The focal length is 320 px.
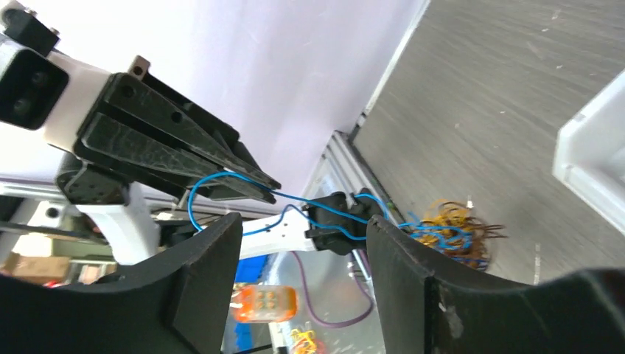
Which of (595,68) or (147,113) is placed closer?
(147,113)

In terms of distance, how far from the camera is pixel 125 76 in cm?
19.3

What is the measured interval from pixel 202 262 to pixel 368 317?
0.538m

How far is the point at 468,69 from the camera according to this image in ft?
1.534

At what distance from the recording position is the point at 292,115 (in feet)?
2.441

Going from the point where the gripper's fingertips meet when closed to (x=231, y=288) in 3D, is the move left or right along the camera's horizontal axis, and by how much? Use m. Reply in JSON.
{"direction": "left", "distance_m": 0.029}

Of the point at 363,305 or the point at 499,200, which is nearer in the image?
the point at 499,200

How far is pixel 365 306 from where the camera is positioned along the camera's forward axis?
0.580m

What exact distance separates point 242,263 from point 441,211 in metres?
0.771

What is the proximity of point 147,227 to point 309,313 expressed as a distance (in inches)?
18.23

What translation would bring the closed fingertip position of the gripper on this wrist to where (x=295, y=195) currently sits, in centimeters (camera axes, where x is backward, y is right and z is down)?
(-74.4, -3.3, 2.2)

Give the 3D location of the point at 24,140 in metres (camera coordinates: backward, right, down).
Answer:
(-0.655, -0.590, -0.084)

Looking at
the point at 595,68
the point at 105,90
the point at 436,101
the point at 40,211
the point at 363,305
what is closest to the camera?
the point at 105,90

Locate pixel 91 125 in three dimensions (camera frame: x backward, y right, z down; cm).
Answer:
(-19.1, -13.1, -3.4)

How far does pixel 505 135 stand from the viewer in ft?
1.313

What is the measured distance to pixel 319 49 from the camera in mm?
666

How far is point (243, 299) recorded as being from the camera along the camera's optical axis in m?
0.750

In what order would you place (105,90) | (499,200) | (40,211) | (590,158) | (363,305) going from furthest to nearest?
(40,211) → (363,305) → (499,200) → (590,158) → (105,90)

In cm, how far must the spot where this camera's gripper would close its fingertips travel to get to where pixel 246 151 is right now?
12.2

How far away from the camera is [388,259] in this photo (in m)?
0.110

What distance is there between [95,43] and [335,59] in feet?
1.493

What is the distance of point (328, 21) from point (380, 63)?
0.516 feet

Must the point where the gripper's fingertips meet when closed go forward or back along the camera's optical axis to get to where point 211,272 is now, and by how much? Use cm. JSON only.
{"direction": "back", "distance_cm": 4.5}

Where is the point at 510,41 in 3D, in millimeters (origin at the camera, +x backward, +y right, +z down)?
(-416, 266, -183)

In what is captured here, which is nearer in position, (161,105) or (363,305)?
(161,105)

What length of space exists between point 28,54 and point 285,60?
0.537 metres

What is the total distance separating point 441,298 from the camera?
6.8 cm
